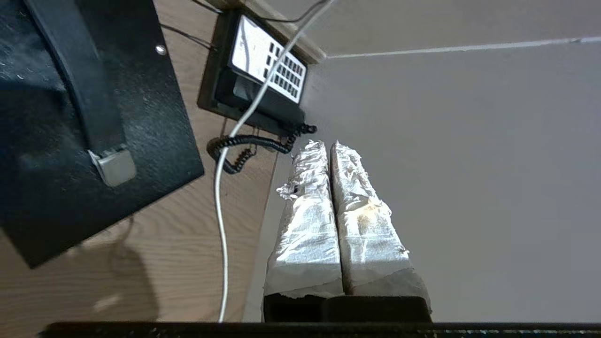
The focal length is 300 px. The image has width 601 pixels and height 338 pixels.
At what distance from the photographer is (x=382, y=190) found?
0.47 metres

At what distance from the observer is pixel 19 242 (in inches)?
8.32

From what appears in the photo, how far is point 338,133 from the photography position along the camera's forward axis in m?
0.52

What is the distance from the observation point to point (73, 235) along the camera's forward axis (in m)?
0.24

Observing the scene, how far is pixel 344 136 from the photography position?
50.9 cm

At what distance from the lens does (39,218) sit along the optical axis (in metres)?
0.22

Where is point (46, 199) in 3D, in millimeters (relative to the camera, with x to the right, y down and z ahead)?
(-188, 22, 218)

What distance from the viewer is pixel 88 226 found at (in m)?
0.24

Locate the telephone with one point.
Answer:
(263,71)

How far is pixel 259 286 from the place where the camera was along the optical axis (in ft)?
1.89
